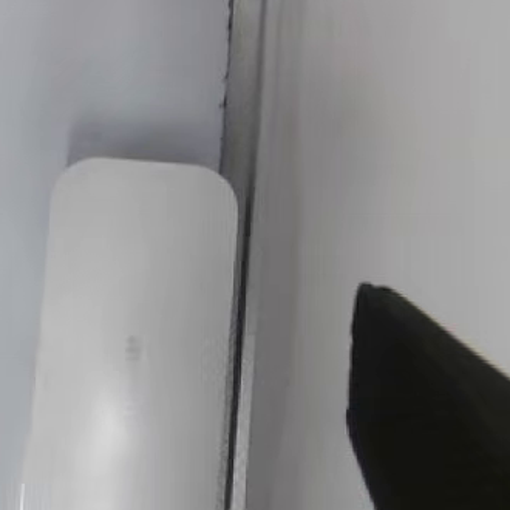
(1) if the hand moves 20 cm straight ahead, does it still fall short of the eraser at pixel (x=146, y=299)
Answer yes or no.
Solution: No.
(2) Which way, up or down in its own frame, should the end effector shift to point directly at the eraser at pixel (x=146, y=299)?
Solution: Down.
